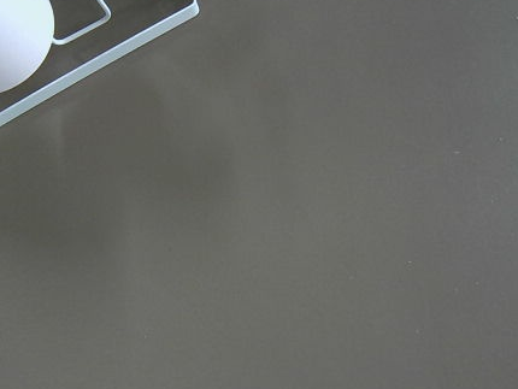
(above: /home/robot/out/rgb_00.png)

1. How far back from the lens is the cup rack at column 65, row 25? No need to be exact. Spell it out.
Forty-one centimetres
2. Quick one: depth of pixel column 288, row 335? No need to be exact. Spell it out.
Thirty-six centimetres
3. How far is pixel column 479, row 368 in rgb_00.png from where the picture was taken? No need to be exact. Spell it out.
Thirty-five centimetres
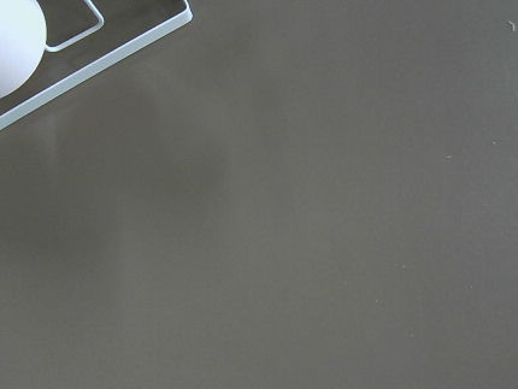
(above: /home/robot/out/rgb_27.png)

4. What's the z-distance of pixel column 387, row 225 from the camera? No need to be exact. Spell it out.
Thirty-seven centimetres
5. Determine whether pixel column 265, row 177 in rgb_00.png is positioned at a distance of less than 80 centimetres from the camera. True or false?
True
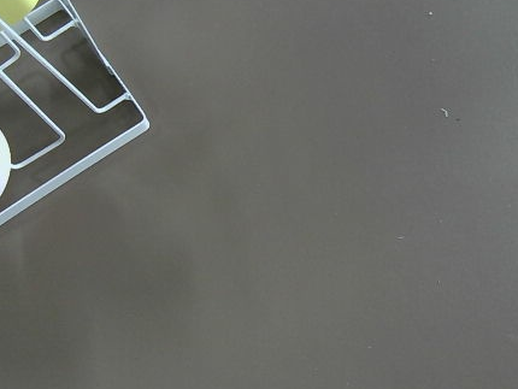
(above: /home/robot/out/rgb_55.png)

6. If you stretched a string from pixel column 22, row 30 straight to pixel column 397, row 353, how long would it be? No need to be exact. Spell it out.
Thirty-seven centimetres
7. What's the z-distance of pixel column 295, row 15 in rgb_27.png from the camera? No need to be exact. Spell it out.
Forty centimetres
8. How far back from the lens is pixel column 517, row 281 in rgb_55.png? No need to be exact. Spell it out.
Thirty-nine centimetres
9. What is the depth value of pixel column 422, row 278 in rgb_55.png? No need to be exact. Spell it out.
Thirty-nine centimetres
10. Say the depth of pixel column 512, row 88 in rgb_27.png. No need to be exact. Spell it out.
Thirty-eight centimetres
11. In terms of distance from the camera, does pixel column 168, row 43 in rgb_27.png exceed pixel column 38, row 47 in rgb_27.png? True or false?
True
